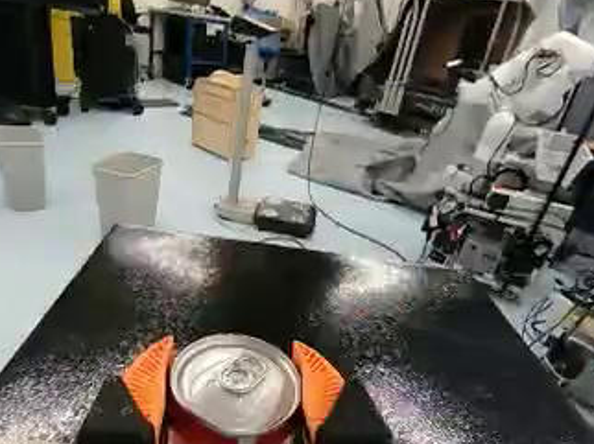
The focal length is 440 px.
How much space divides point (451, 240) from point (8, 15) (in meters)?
3.737

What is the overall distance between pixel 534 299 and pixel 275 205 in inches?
58.01

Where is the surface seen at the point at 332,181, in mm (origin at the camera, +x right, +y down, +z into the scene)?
(263, -292, 3539)

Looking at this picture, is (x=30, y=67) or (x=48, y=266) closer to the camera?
(x=48, y=266)

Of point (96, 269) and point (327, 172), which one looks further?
point (327, 172)

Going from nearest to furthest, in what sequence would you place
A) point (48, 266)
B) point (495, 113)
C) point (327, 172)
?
1. point (48, 266)
2. point (495, 113)
3. point (327, 172)

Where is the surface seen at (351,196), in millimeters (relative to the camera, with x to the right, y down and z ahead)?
(391, -173, 3426)

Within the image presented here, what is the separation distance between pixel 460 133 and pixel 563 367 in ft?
5.138

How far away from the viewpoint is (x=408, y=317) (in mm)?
471

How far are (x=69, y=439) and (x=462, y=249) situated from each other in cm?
231.7

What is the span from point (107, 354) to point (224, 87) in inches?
127.16

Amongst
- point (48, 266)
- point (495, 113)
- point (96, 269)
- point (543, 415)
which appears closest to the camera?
point (543, 415)

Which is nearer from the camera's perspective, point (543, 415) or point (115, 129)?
point (543, 415)

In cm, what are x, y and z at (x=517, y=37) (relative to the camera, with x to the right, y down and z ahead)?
(199.8, -165.8, 464.0)

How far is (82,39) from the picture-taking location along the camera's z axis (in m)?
4.587

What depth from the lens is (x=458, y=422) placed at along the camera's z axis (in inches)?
13.45

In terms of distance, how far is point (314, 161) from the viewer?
3875 millimetres

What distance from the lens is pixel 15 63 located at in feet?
12.216

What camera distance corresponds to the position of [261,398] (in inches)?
6.55

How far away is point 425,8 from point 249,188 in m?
2.990

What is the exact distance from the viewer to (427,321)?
471 mm

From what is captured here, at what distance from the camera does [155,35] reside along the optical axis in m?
6.933

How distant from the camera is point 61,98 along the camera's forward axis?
13.740ft
